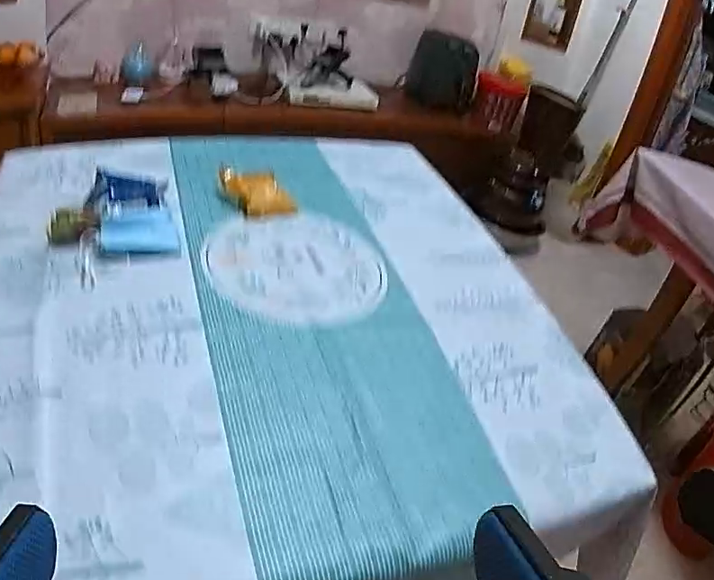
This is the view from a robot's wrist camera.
point [299, 32] depth (from camera):
77.4 inches.
3D dist point [221, 143] to point [299, 32]:
54.8 inches.
range to point [582, 428]:
20.4 inches.
estimated 3D distance, point [582, 428] to point [594, 240]:
85.9 inches.
point [568, 508] distance from lens:
17.3 inches.
